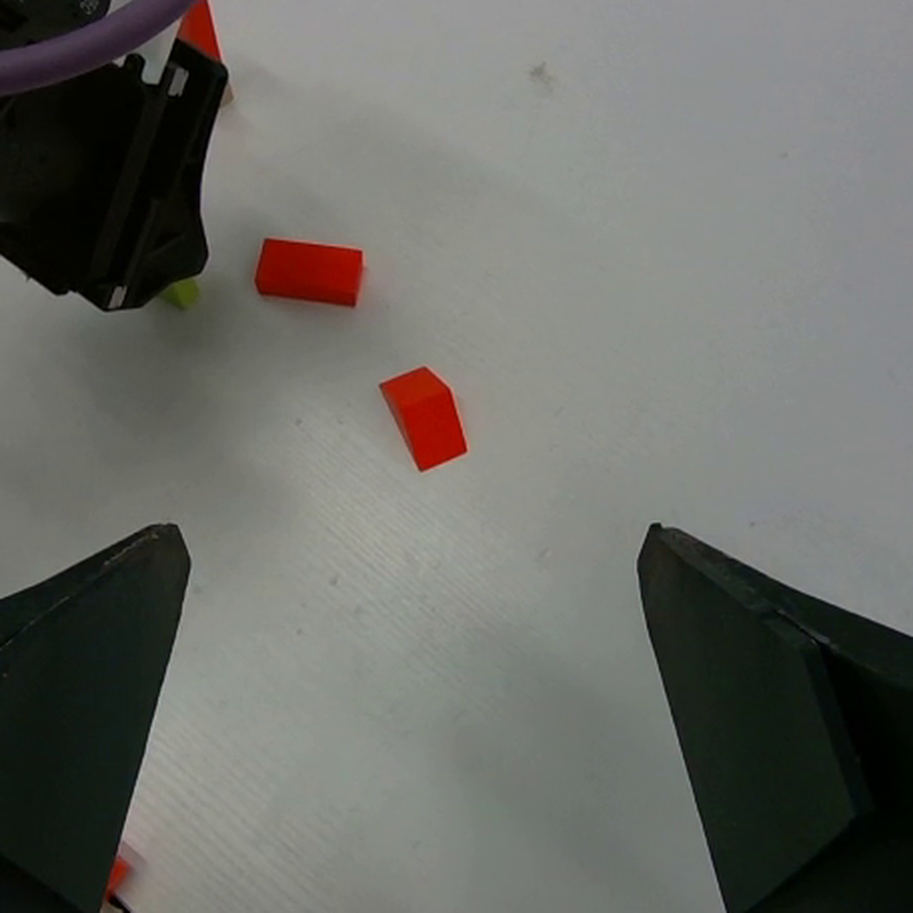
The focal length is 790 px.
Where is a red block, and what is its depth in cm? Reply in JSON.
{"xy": [421, 401], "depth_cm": 35.1}
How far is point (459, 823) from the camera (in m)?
0.32
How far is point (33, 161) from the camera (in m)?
0.24
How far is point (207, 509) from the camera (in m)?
0.36
